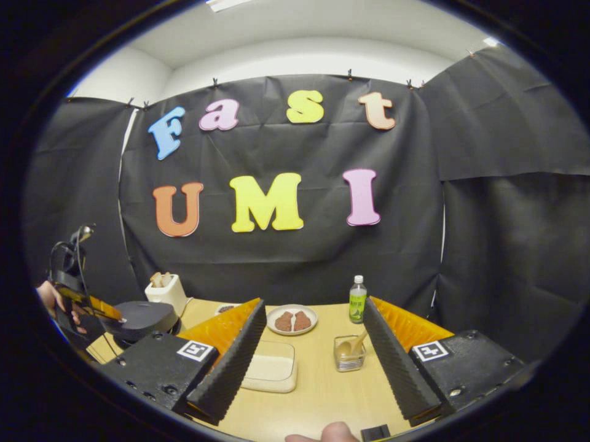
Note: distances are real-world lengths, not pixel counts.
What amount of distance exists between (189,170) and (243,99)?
0.551m

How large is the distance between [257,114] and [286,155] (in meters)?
0.333

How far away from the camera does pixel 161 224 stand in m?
0.881

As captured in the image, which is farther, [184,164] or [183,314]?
[184,164]

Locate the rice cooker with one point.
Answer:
(144, 316)

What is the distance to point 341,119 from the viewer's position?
3.012 feet

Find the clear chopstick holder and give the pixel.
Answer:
(349, 360)

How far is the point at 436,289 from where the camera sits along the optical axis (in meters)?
0.849

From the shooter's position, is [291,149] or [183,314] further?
[291,149]

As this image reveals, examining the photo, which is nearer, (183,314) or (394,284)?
(183,314)

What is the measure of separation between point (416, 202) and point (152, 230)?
56.32 inches

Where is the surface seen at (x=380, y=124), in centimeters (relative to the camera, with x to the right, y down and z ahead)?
(46.8, -62.4, 91.1)

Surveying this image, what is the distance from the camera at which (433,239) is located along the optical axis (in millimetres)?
855

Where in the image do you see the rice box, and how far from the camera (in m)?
(270, 368), 0.411 m

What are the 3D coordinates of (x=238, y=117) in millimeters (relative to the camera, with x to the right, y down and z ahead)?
(-322, -639, 907)

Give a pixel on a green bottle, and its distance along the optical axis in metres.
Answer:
[357, 299], 0.612 metres

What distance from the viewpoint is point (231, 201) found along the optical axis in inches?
37.41

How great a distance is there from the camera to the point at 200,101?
86.2 centimetres

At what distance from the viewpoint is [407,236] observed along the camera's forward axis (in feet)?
2.917

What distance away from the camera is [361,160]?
923mm

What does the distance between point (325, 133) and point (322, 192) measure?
0.363 metres
